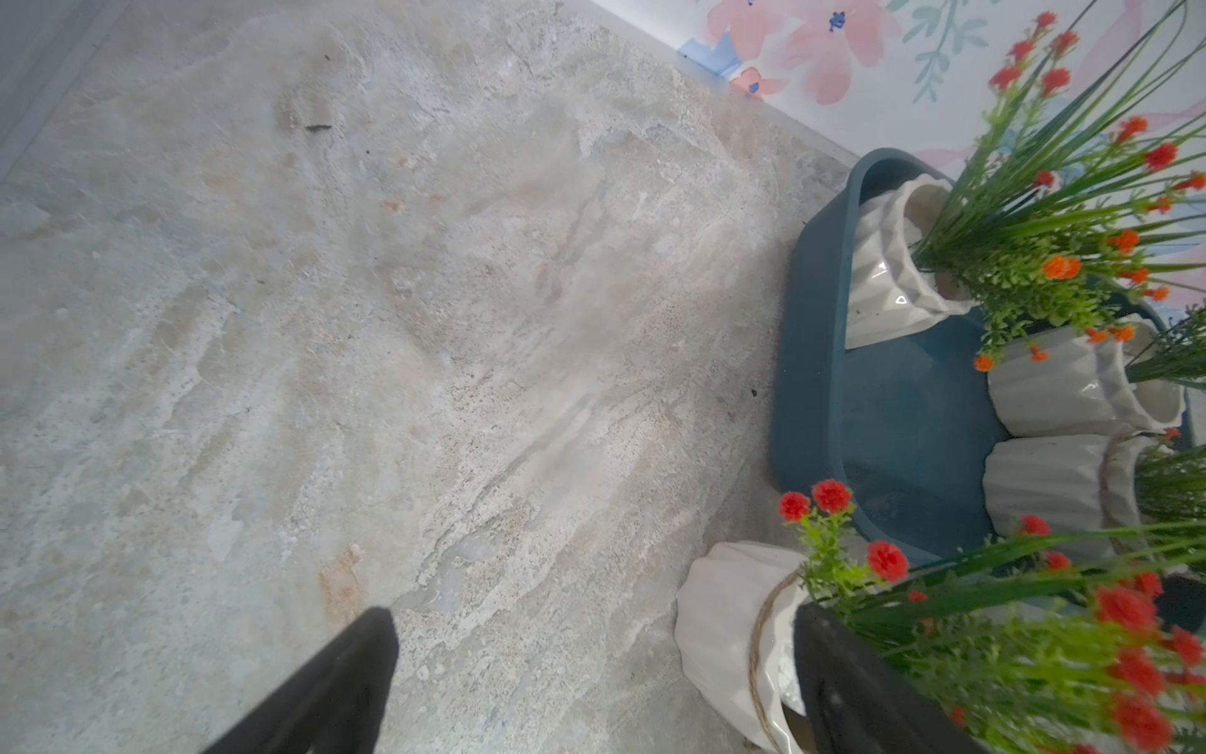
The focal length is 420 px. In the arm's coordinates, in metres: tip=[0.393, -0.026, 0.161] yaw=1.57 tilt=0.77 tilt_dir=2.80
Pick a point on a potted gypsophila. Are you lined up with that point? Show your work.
Potted gypsophila: pixel (1074, 671)
Where the gripper would land if it went straight down: (513, 549)
Error right in the image ≈ 0.117 m
Error up in the image ≈ -0.014 m
Image right, in the arm's axes = (cos(yaw), sin(yaw)) = (cos(1.57), sin(1.57)) = (0.001, 1.000)
Image up, in the arm's axes = (-sin(yaw), cos(yaw)) = (-1.000, 0.001)
Move = error right · image right + error up · image up = 0.117 · (0.001, 1.000) + (-0.014) · (-1.000, 0.001) = (0.014, 0.117) m
New position = tip + move = (0.393, -0.026) + (0.014, 0.117) = (0.407, 0.091) m
Distance to move = √(0.014² + 0.117²) = 0.118 m
Lined up (within 0.02 m)? 0.118 ≥ 0.02, so no
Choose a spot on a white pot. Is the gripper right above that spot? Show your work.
White pot: pixel (898, 305)
Where the gripper would land if it went straight down: (513, 549)
Error right in the image ≈ 0.228 m
Error up in the image ≈ 0.135 m
Image right, in the arm's axes = (cos(yaw), sin(yaw)) = (cos(1.57), sin(1.57)) = (0.001, 1.000)
Image up, in the arm's axes = (-sin(yaw), cos(yaw)) = (-1.000, 0.001)
Move = error right · image right + error up · image up = 0.228 · (0.001, 1.000) + 0.135 · (-1.000, 0.001) = (-0.135, 0.228) m
New position = tip + move = (0.393, -0.026) + (-0.135, 0.228) = (0.258, 0.202) m
Distance to move = √((-0.135)² + 0.228²) = 0.265 m
Lined up (within 0.02 m)? 0.265 ≥ 0.02, so no
